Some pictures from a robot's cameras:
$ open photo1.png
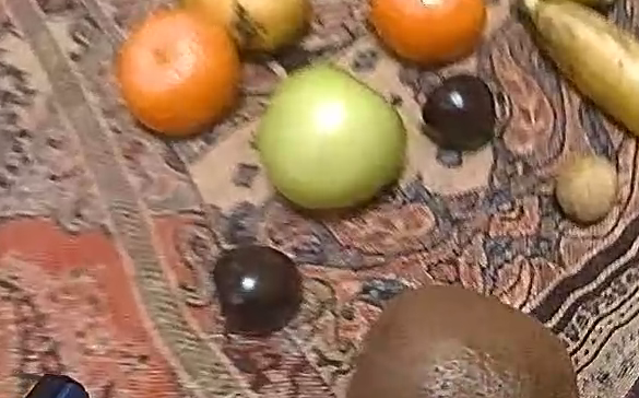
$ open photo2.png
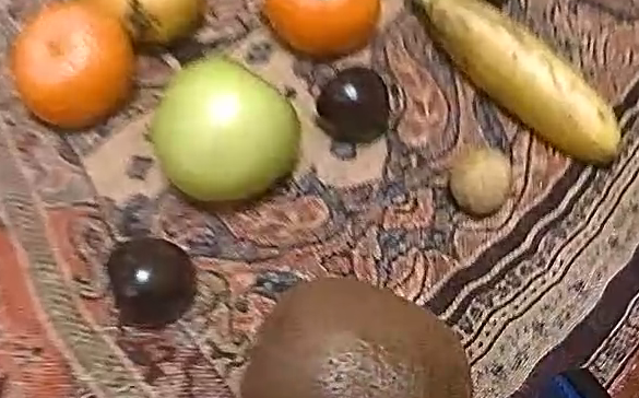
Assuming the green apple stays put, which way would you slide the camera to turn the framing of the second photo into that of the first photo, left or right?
Left.
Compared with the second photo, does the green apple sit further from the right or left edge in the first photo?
Left.
